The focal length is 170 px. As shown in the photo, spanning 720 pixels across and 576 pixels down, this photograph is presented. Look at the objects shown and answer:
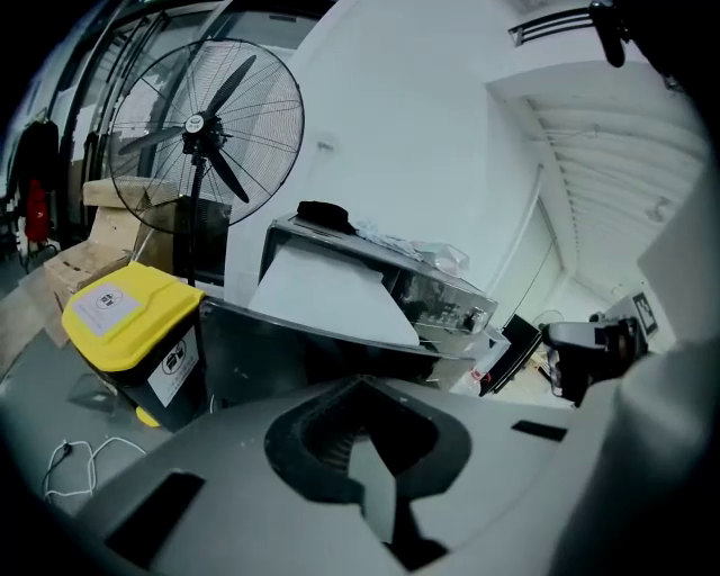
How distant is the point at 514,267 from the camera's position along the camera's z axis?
1.590 m

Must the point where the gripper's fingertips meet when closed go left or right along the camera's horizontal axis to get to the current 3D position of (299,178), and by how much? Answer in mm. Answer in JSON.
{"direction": "left", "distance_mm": 316}

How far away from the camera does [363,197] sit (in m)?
0.893

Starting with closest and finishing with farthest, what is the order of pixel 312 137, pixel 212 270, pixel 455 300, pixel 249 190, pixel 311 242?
pixel 311 242 → pixel 455 300 → pixel 249 190 → pixel 312 137 → pixel 212 270

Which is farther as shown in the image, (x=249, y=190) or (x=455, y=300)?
(x=249, y=190)

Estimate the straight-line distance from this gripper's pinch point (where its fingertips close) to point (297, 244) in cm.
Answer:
20.8

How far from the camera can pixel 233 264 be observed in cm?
85.0

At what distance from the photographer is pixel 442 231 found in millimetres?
1121

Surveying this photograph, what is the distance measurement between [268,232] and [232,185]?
0.542 m

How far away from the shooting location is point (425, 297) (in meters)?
0.303

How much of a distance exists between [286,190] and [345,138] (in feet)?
1.386

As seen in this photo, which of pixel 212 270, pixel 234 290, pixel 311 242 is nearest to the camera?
pixel 311 242

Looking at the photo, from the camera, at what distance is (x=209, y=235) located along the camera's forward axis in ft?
3.266

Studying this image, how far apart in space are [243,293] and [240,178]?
2.054ft

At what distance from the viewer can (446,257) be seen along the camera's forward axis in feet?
1.560

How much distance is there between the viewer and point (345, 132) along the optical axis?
0.702 metres

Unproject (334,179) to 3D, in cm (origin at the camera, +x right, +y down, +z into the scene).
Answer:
(-13.0, -59.3, 81.0)

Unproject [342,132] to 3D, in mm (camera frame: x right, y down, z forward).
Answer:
(-87, -832, 699)

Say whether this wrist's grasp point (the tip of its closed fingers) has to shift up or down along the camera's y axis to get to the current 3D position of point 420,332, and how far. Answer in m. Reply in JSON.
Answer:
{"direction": "down", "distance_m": 0.035}

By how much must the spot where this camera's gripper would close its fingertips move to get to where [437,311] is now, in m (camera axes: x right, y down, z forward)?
(0.151, -0.010, 0.217)

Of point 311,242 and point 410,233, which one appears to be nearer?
point 311,242

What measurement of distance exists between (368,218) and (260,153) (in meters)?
0.642

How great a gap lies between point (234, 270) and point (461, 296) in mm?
1098

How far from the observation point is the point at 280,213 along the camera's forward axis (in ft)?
2.672

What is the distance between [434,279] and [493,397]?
2.660 metres

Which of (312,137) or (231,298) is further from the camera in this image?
(231,298)

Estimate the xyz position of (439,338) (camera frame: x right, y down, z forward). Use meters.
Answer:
(0.188, 0.113, 0.369)
